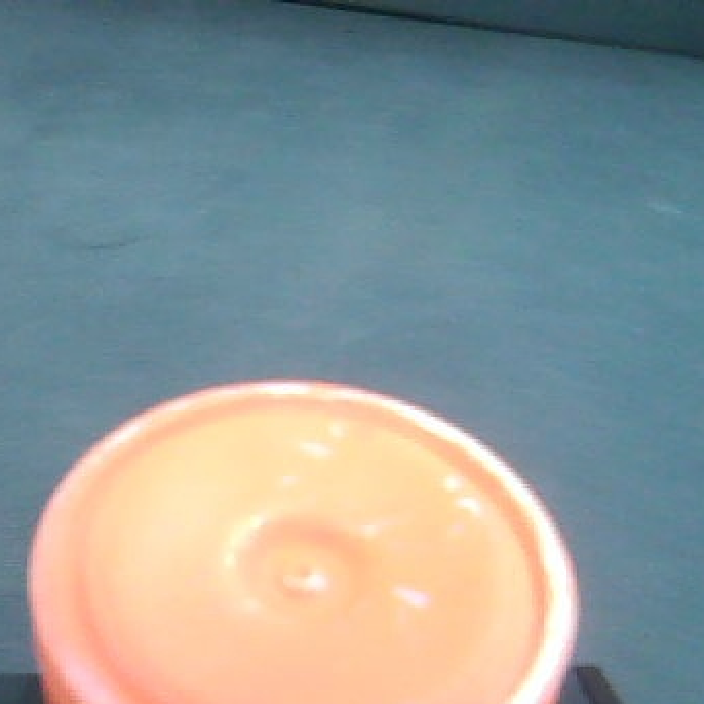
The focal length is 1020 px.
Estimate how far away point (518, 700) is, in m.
0.078
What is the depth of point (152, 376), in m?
0.359
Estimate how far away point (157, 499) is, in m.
0.092
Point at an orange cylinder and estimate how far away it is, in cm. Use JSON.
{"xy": [304, 596], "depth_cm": 8.5}
